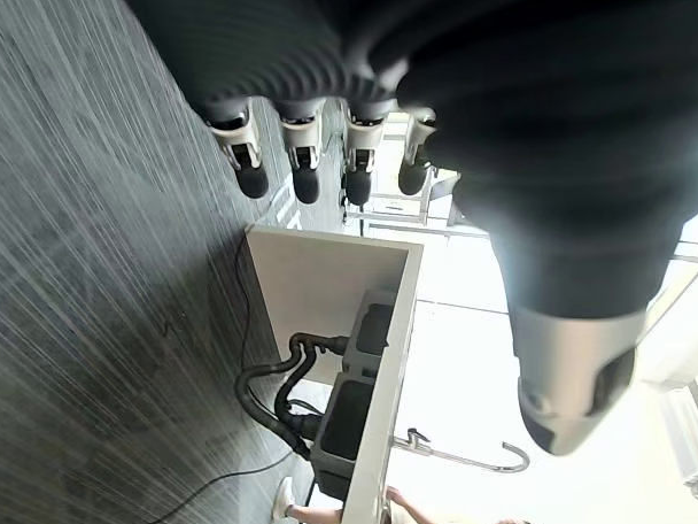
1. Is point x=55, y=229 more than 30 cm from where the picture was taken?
Yes.
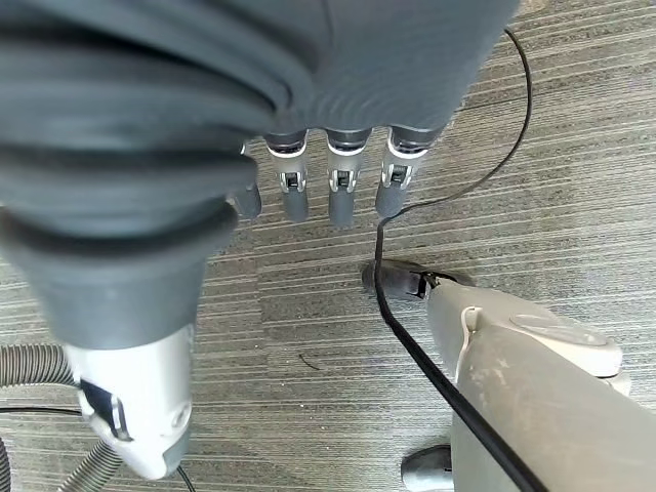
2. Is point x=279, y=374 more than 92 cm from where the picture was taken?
No.
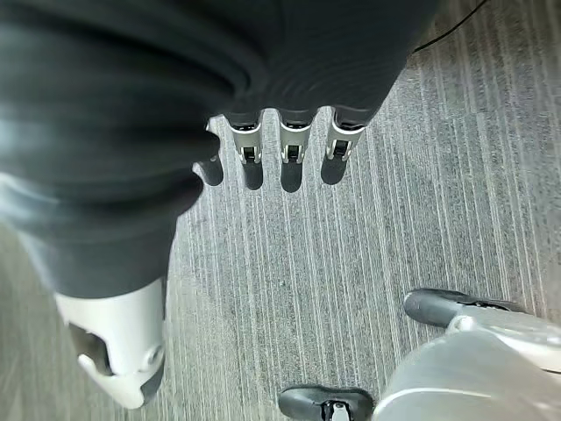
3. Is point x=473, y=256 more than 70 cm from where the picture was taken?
No.
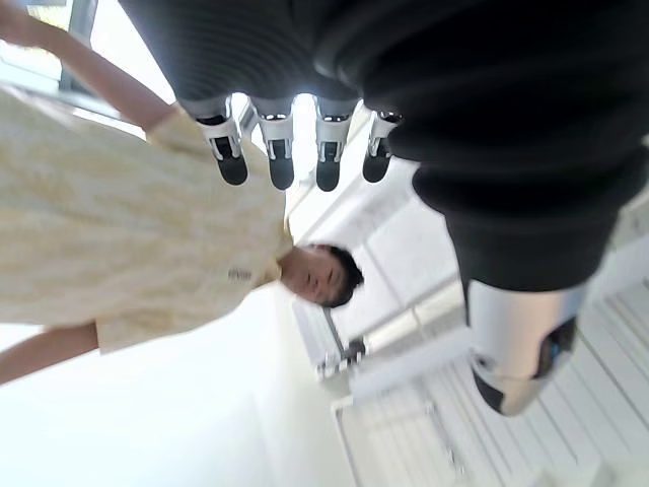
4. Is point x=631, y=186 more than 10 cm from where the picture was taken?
No.
